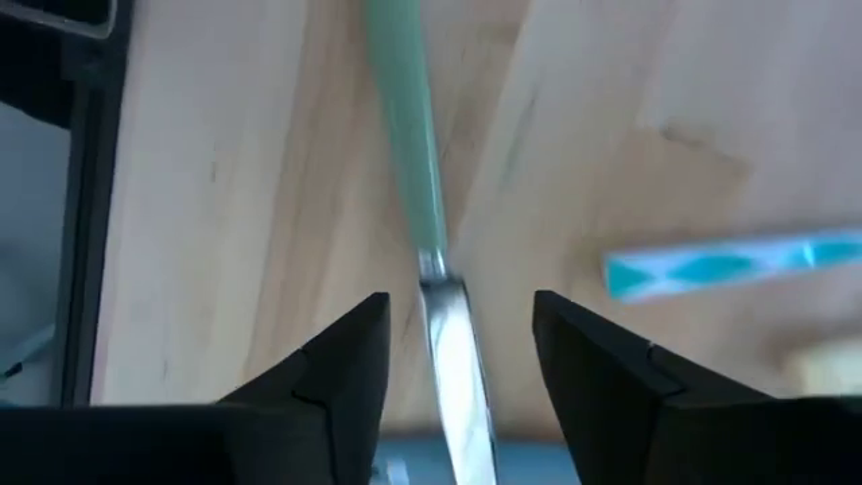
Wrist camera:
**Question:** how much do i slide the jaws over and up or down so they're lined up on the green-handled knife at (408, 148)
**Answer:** 0.018 meters to the left; 0.031 meters up

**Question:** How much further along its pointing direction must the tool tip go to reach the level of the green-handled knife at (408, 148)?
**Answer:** 0.061 meters

